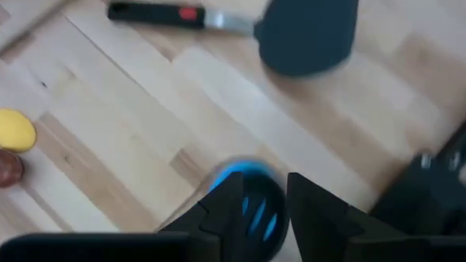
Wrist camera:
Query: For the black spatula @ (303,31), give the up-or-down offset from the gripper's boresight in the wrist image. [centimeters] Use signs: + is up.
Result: +6.6
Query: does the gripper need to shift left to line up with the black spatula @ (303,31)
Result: no
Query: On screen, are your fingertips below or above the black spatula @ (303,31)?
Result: below
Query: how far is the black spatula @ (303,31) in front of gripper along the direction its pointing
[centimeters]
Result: 18.6
